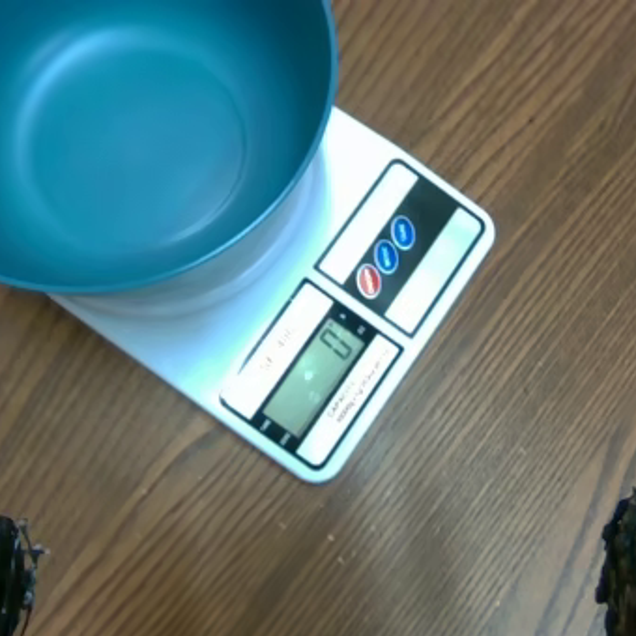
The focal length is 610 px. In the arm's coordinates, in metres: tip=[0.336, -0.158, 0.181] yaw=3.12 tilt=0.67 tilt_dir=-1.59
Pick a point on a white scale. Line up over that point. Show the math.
White scale: pixel (285, 333)
Spot straight below the gripper: (317, 498)
Gap right in the picture ≈ -0.016 m
Gap up in the picture ≈ 0.073 m
Picture right, in the arm's axes = (cos(yaw), sin(yaw)) = (cos(3.12), sin(3.12)) = (-1.000, 0.022)
Picture up, in the arm's axes = (-sin(yaw), cos(yaw)) = (-0.022, -1.000)
Move = gap right × picture right + gap up × picture up = -0.016 × (-1.000, 0.022) + 0.073 × (-0.022, -1.000) = (0.014, -0.073) m
New position = tip + move = (0.336, -0.158) + (0.014, -0.073) = (0.350, -0.231) m
Length of the move = √(0.014² + (-0.073)²) = 0.074 m
Lined up before the move (within 0.02 m)? 0.074 ≥ 0.02, so no
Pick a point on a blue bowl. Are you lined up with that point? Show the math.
Blue bowl: pixel (85, 131)
Spot straight below the gripper: (317, 498)
Gap right in the picture ≈ -0.105 m
Gap up in the picture ≈ 0.158 m
Picture right, in the arm's axes = (cos(yaw), sin(yaw)) = (cos(3.12), sin(3.12)) = (-1.000, 0.022)
Picture up, in the arm's axes = (-sin(yaw), cos(yaw)) = (-0.022, -1.000)
Move = gap right × picture right + gap up × picture up = -0.105 × (-1.000, 0.022) + 0.158 × (-0.022, -1.000) = (0.102, -0.160) m
New position = tip + move = (0.336, -0.158) + (0.102, -0.160) = (0.438, -0.318) m
Length of the move = √(0.102² + (-0.160)²) = 0.190 m
Lined up (within 0.02 m)? 0.190 ≥ 0.02, so no
